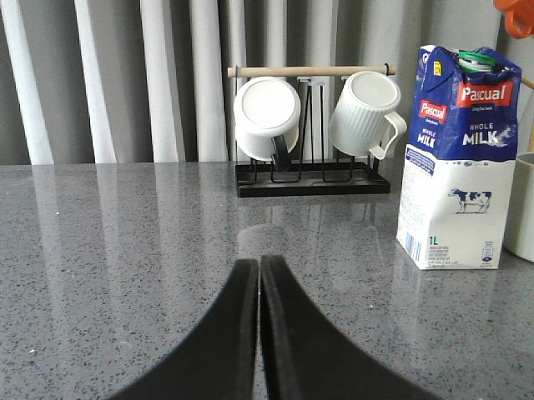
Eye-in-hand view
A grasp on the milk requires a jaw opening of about 10 cm.
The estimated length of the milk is 19 cm.
